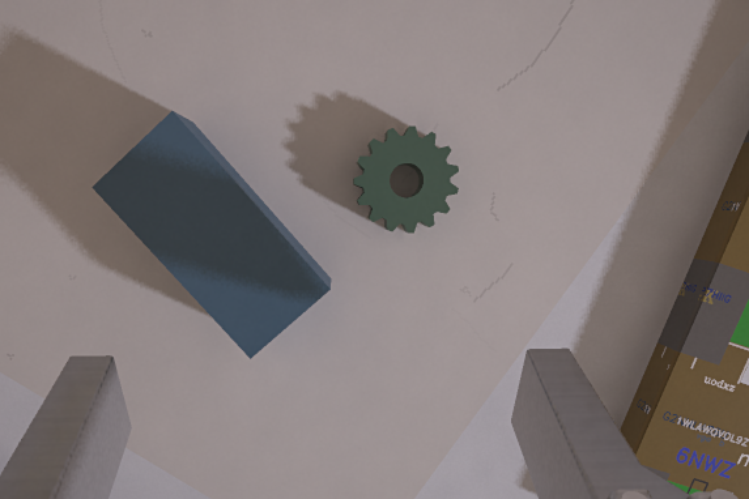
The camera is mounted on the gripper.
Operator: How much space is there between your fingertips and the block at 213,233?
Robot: 5.7cm.
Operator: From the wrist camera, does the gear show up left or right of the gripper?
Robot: Right.
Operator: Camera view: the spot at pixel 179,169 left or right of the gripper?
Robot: Left.
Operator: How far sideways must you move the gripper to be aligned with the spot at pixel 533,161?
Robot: Right by 6.7cm.
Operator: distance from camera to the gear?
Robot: 18.7cm.
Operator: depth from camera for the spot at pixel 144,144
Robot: 17.2cm.
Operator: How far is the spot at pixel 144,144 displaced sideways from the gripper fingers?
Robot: Left by 4.8cm.
